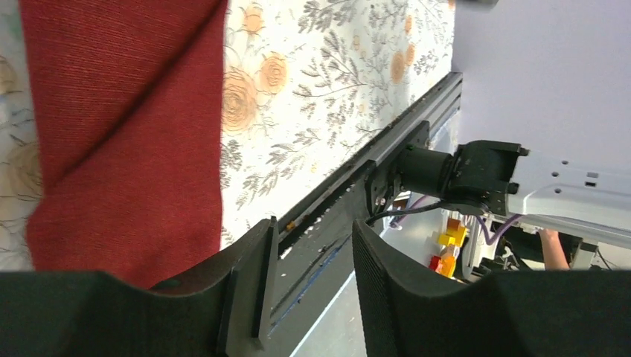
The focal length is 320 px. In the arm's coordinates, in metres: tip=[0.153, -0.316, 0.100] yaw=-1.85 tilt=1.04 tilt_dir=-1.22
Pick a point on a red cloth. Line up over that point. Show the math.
Red cloth: at (126, 59)
Where the gripper would land: (215, 190)
Gap right in the picture ≈ -0.033 m
Gap up in the picture ≈ 0.072 m
Picture right, in the arm's axes = (cos(yaw), sin(yaw)) = (cos(-1.85), sin(-1.85)) = (-0.276, -0.961)
Picture up, in the arm's axes = (-sin(yaw), cos(yaw)) = (0.961, -0.276)
Move = gap right × picture right + gap up × picture up = -0.033 × (-0.276, -0.961) + 0.072 × (0.961, -0.276) = (0.078, 0.012) m
New position = tip + move = (0.153, -0.316) + (0.078, 0.012) = (0.231, -0.304) m
Distance to move = √(0.078² + 0.012²) = 0.079 m
Lined up to begin with (within 0.02 m)? 0.079 ≥ 0.02, so no
